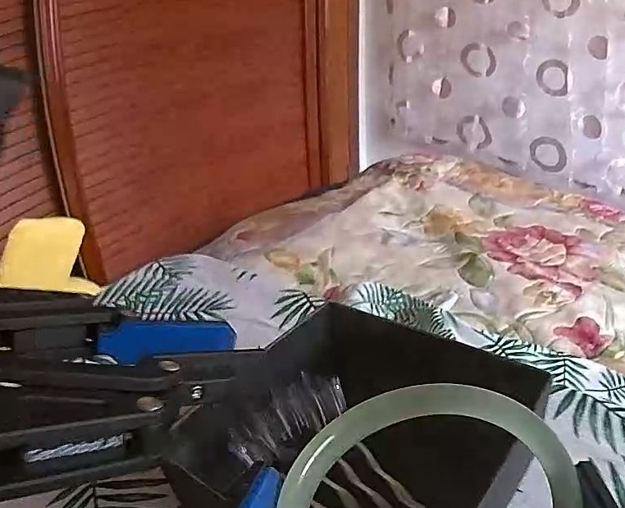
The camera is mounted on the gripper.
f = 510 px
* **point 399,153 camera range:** 232 centimeters
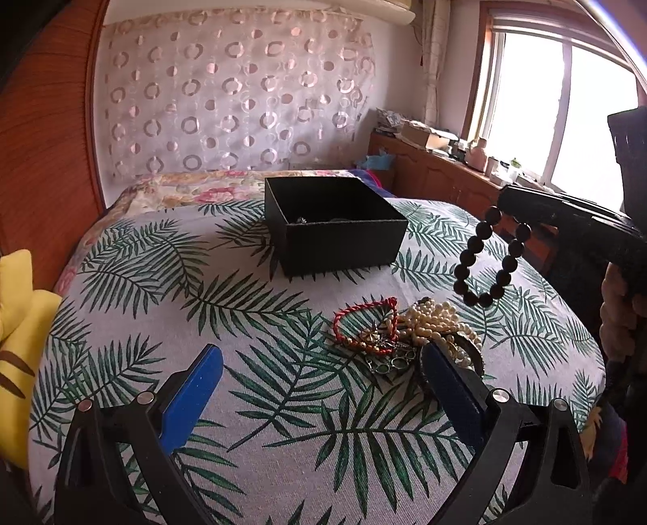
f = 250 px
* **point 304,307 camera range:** 21 centimeters
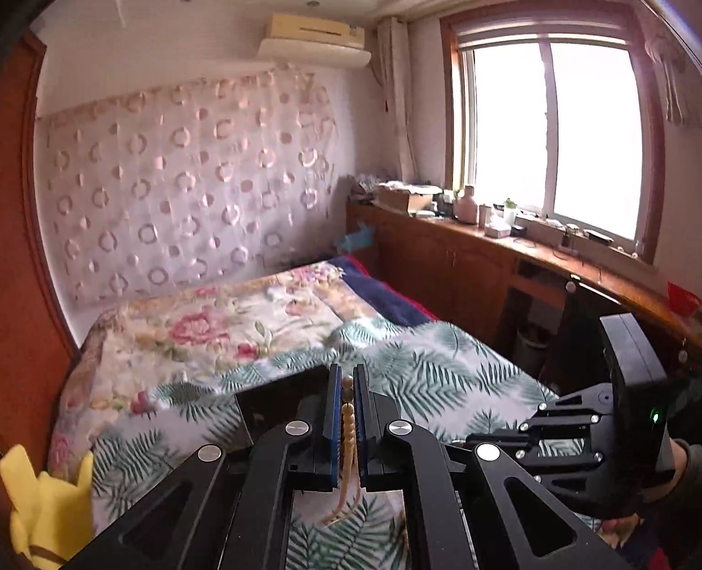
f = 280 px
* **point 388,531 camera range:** 20 centimeters
